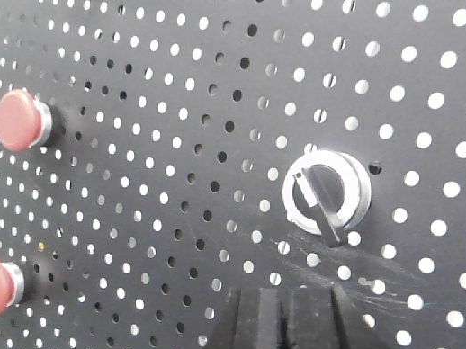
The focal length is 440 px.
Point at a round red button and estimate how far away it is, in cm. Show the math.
Pixel: (18, 114)
Opposite edges: (19, 89), (19, 151)
Apparent size = 151 − 89 = 62 px
Physical size ≈ 3.9 cm
Depth = focal length × physical size ÷ apparent size = 440 × 3.9 ÷ 62 = 27.7 cm
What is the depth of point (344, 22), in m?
0.205
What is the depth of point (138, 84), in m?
0.264
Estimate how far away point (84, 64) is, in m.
0.288
